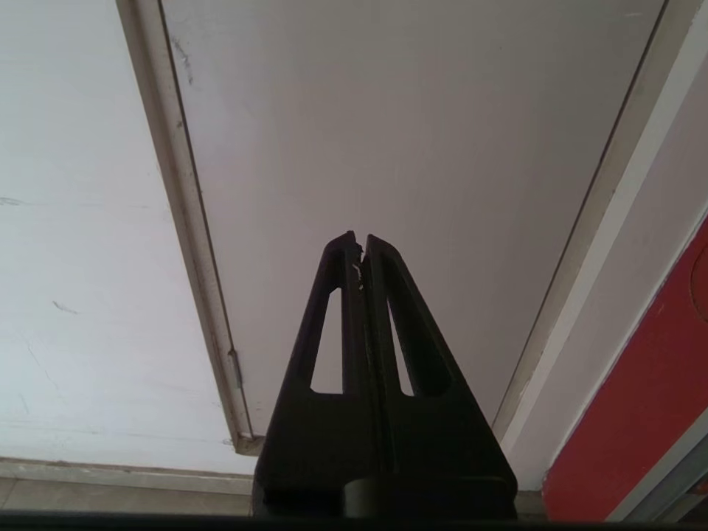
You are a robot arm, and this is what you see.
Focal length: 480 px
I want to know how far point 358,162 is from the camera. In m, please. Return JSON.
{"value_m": 0.605}
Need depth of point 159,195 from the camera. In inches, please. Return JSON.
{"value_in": 23.8}
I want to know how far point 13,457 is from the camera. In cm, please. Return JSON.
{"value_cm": 109.0}
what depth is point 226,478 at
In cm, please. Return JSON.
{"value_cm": 109.4}
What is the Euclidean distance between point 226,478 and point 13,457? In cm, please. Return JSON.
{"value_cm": 52.7}
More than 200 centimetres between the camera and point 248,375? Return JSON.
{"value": false}
